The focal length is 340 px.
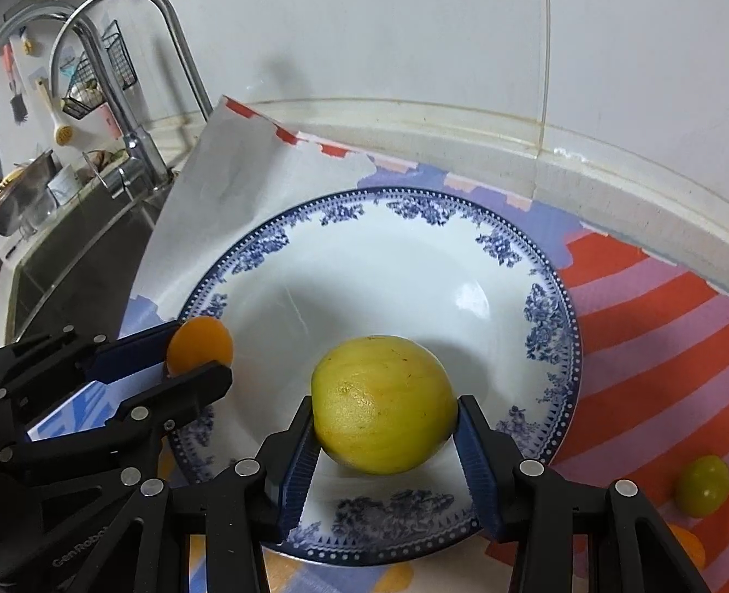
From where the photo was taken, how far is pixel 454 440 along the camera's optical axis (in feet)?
0.358

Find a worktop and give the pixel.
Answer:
(684,199)

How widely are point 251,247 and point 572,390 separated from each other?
0.205 metres

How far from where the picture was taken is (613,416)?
0.114 meters

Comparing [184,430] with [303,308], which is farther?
[303,308]

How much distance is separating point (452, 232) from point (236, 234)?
0.176 metres

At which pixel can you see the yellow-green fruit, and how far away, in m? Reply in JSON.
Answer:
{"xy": [384, 402], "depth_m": 0.094}

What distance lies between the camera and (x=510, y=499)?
6.5 cm

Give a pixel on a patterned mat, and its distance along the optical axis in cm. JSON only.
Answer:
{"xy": [657, 331], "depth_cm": 13.1}

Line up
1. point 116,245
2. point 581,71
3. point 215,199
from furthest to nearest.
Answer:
point 116,245
point 215,199
point 581,71

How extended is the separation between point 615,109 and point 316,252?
205mm

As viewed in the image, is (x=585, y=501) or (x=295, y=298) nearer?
(x=585, y=501)

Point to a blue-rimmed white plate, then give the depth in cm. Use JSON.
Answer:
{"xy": [547, 307], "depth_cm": 14.6}

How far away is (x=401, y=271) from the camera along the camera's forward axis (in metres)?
0.187

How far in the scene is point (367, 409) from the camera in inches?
3.72

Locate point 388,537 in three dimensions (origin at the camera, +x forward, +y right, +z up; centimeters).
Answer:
(9.8, 0.7, -8.6)

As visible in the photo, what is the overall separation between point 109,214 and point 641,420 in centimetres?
67.6

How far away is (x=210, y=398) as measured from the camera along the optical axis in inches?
5.16

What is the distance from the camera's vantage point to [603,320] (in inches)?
5.69

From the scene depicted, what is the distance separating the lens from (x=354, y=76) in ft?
0.752

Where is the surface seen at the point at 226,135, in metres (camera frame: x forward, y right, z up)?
(0.228, -0.110, 0.127)
